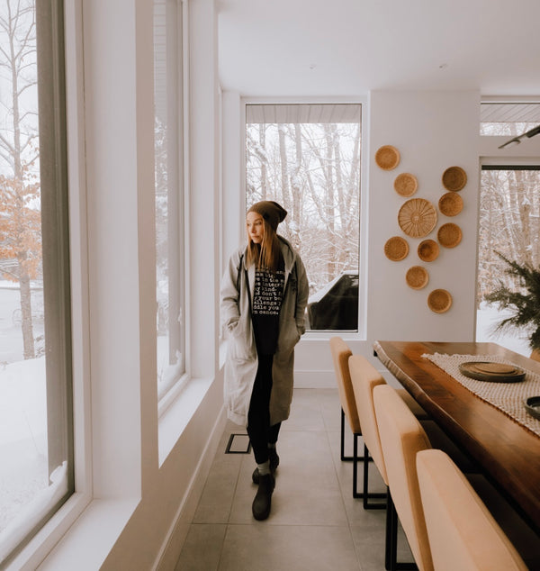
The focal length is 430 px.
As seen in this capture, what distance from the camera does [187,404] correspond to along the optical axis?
2299 millimetres

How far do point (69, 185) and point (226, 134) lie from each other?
10.6 feet

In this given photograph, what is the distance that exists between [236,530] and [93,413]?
1065mm

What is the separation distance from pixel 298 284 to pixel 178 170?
1.03 meters

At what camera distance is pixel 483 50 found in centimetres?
331

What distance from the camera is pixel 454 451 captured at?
1.86 m

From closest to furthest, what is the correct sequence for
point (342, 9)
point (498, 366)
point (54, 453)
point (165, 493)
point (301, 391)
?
point (54, 453), point (165, 493), point (498, 366), point (342, 9), point (301, 391)

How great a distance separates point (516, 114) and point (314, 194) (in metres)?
2.13

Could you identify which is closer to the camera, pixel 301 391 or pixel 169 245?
pixel 169 245

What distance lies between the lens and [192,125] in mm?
2727

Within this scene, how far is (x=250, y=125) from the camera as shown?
4383mm

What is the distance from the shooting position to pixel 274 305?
220 centimetres

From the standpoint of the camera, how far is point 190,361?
275 centimetres

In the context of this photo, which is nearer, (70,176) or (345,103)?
(70,176)

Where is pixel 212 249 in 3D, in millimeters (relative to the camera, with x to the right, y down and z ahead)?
(-369, -230, 2750)

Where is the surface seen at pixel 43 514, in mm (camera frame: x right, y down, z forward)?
(-615, 622, 1157)

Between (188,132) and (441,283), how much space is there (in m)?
2.82

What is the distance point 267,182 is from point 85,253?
3278mm

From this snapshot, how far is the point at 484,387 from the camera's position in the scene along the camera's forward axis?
183 centimetres

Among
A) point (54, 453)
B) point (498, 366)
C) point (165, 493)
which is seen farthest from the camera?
point (498, 366)

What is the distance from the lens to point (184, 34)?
2.61 metres

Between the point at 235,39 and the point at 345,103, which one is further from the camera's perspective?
the point at 345,103

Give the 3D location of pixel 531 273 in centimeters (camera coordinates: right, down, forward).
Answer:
(79, -4, 129)
